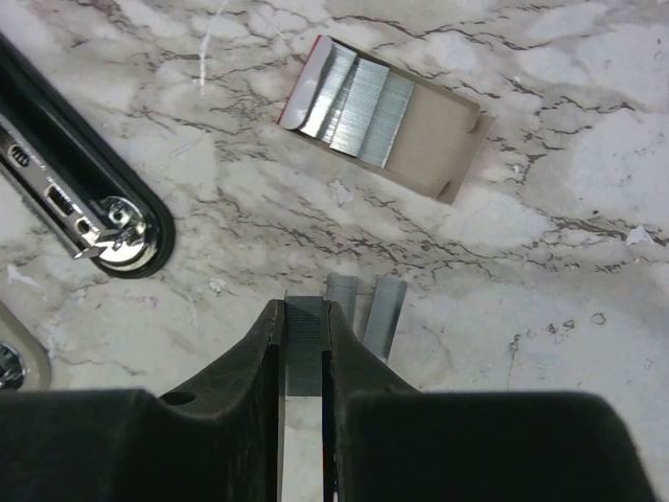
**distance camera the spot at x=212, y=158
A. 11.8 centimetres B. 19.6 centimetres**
B. 19.6 centimetres

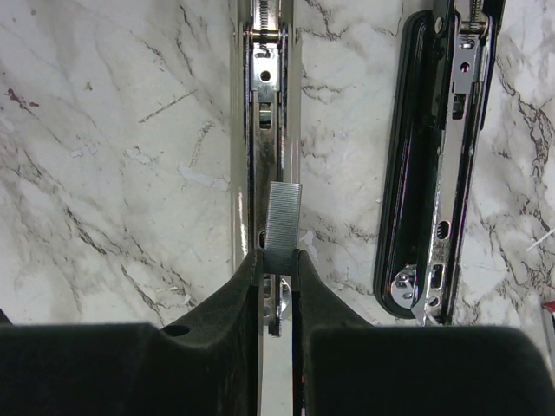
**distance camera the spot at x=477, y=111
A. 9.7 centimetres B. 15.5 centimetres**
B. 15.5 centimetres

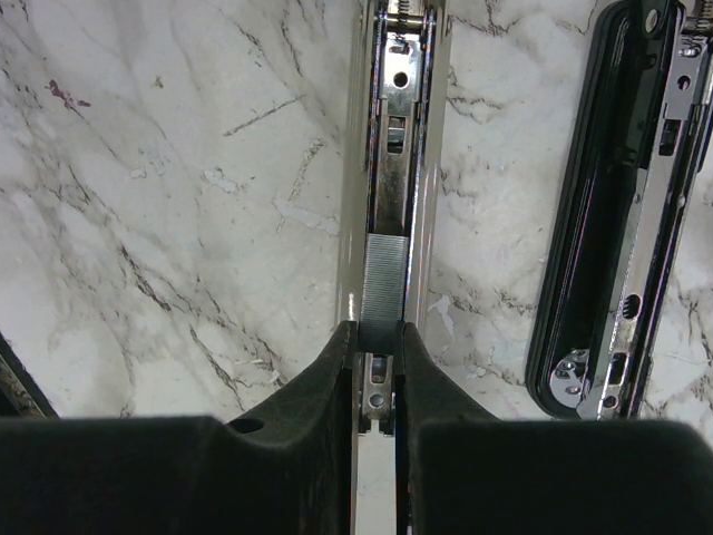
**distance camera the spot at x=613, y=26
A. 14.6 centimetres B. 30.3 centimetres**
A. 14.6 centimetres

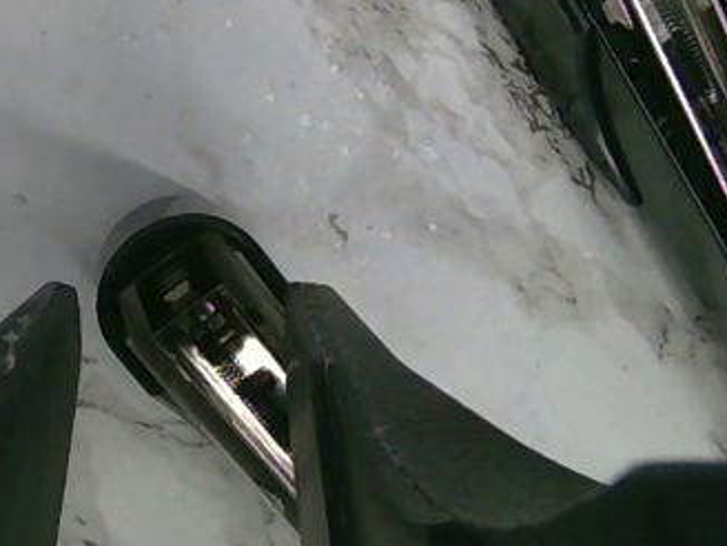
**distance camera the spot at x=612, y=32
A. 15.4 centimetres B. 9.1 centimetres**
A. 15.4 centimetres

